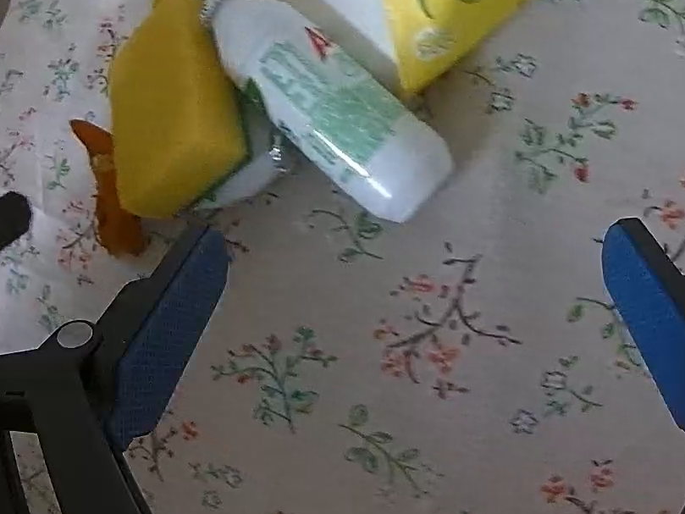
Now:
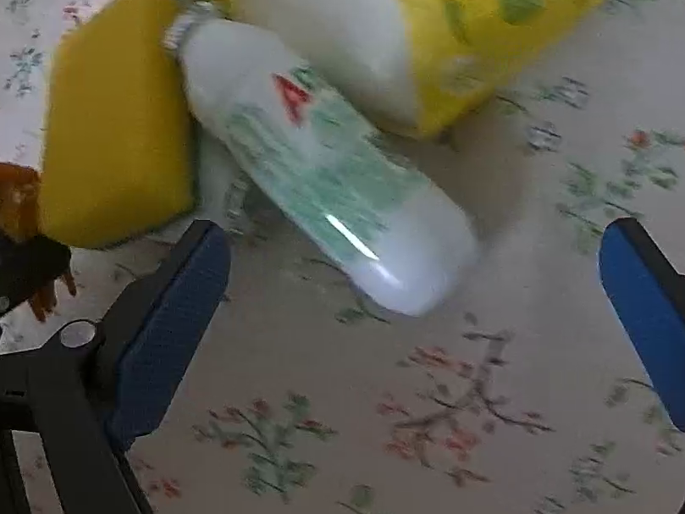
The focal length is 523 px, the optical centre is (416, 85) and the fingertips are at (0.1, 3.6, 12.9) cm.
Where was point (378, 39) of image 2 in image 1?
[368, 21]
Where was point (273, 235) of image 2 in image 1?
[284, 194]
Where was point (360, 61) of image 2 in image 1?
[354, 40]
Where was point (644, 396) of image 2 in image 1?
[602, 314]
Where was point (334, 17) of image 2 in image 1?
[334, 8]
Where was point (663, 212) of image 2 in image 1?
[604, 157]
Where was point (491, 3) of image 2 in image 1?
out of view
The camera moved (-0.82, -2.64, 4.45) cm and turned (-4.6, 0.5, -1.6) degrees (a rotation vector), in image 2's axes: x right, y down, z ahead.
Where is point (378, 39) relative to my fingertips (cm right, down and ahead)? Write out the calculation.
Match in image 1: (368, 21)
Lens distortion: small
Corrected for the turn = (368, 21) rotated by (4.6, -0.5, 1.6) degrees = (365, -24)
Parallax in y = -24 - 39 = -63 px
Pixels from centre = -24 - 85 = -109 px
Depth = (focal length * move down - pixels from centre * move ahead) / parallax = (523 * (-2.64) - (-109) * 4.45) / (-63) = (-1380.72 - (-485.05)) / (-63) = -895.67 / (-63) = 14.2 cm
Right of the camera = (x - centre x) * depth / focal length = (378 - 416) * 14.2 / 523 = -1.0 cm
Down from the camera = (y - centre y) * depth / focal length = (39 - 85) * 14.2 / 523 = -1.2 cm
From the fingertips = (right, down, depth) - fingertips = (-1.0, -1.2, 14.2) - (0.1, 3.6, 12.9) = (-1.1, -4.8, 1.3) cm
Between the fingers? no
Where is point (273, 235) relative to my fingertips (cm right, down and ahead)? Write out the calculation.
Match in image 1: (284, 194)
Lens distortion: small
Corrected for the turn = (284, 194) rotated by (4.6, -0.5, 1.6) degrees = (279, 147)
Parallax in y = 147 - 235 = -88 px
Pixels from centre = 147 - 85 = 62 px
Depth = (focal length * move down - pixels from centre * move ahead) / parallax = (523 * (-2.64) - 62 * 4.45) / (-88) = (-1380.72 - 275.9) / (-88) = -1656.62 / (-88) = 18.8 cm
Right of the camera ~ -5.5 cm
Down from the camera ~ 5.7 cm
From the fingertips = (right, down, depth) - fingertips = (-5.5, 5.7, 18.8) - (0.1, 3.6, 12.9) = (-5.6, 2.1, 5.9) cm
Between the fingers? no
